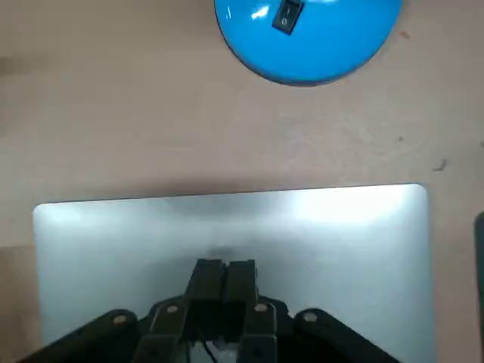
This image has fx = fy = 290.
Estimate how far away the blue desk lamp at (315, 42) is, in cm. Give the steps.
Actual size ~ 11.4 cm
Edge pixels: (226, 42), (383, 42)
Size in pixels = 383 - 226 = 157 px
Depth = focal length * actual size / size in pixels = 290 * 11.4 / 157 = 21.1 cm
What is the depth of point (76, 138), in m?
0.24
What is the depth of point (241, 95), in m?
0.23
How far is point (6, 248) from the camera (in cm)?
24.4
